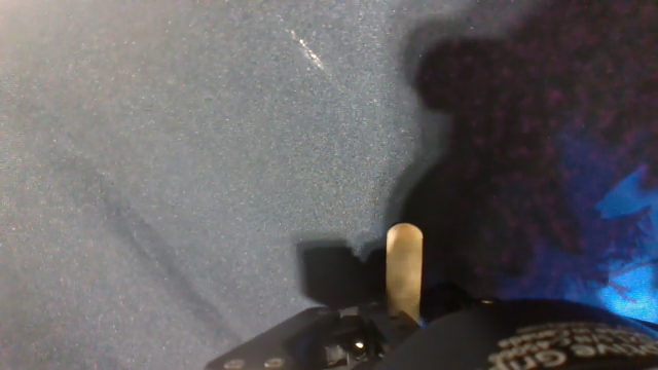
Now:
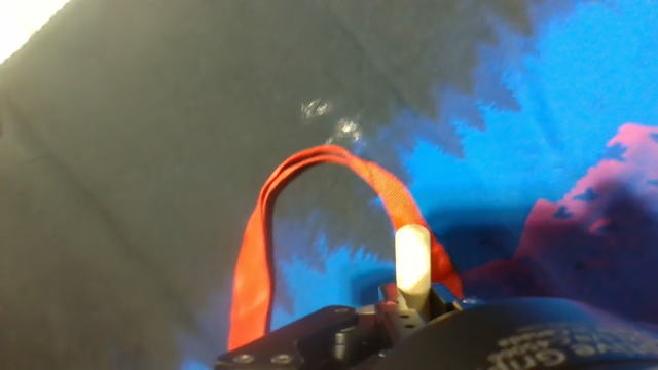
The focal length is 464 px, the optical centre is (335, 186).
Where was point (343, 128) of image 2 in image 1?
out of view
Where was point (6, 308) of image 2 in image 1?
out of view
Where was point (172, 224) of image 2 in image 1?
out of view
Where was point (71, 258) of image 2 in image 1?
out of view
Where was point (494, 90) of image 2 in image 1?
out of view
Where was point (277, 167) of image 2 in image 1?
out of view
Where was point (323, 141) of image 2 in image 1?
out of view
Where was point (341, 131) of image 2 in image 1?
out of view
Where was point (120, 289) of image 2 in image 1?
out of view
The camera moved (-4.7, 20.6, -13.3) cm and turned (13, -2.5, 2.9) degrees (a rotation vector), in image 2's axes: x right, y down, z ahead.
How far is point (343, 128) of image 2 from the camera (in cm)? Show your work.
Same point in image 1: out of view, so can't triangulate
Estimated depth ≈ 33.9 cm
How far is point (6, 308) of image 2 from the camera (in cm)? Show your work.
Same point in image 1: out of view, so can't triangulate
Estimated depth ≈ 37.1 cm
